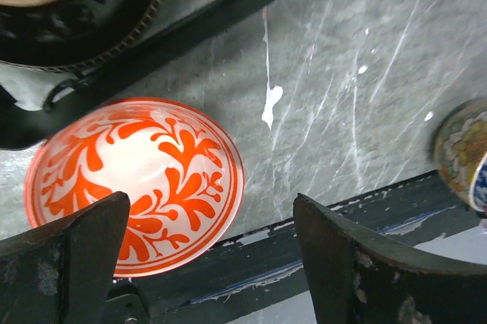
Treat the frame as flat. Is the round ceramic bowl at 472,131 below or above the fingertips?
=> above
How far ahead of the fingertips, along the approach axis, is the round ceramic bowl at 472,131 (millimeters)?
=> 103 mm
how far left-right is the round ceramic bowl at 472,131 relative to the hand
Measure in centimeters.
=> 22.4 cm right
